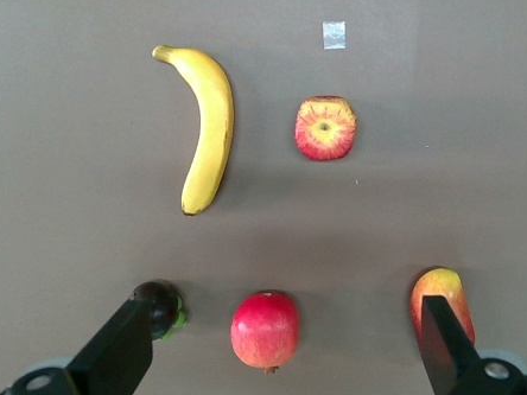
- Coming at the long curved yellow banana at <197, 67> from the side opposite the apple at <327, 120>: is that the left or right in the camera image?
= left
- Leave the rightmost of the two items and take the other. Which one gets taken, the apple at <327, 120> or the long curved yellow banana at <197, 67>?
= the long curved yellow banana
